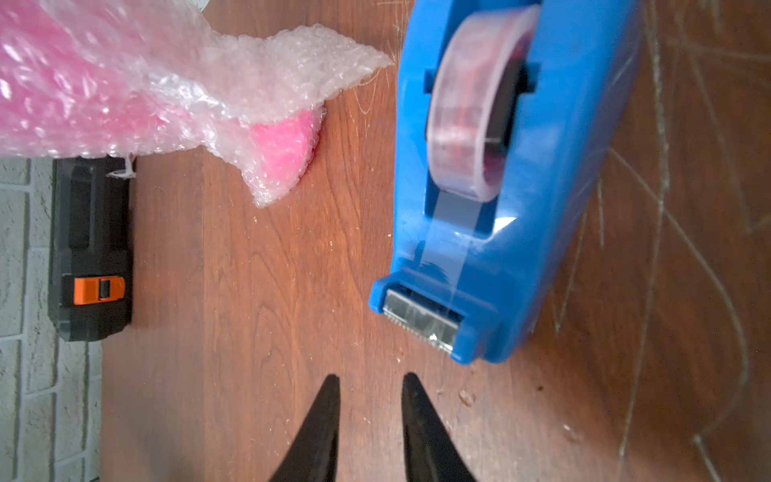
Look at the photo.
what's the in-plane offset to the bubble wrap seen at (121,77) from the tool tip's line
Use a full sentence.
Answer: To center the bubble wrap on the tool axis, the gripper moves 10.2 cm left and 9.3 cm up.
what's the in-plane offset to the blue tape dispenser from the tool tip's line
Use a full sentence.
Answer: To center the blue tape dispenser on the tool axis, the gripper moves 3.2 cm right and 9.1 cm up.
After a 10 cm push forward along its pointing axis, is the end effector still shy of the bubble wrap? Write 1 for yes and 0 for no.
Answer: 0
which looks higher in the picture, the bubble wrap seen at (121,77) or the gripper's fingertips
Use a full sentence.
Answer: The bubble wrap seen at (121,77) is higher in the picture.
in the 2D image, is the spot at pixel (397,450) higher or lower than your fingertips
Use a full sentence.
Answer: In the 2D image, the spot at pixel (397,450) appears lower than the fingertips.
